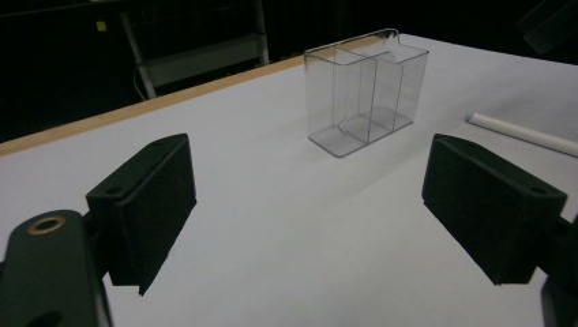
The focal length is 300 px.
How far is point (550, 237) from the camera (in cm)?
6.6
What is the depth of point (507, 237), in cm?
7.1
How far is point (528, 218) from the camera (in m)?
0.067
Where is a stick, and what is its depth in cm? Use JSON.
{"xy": [522, 132], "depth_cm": 32.1}
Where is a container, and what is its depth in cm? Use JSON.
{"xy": [364, 89], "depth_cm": 28.6}
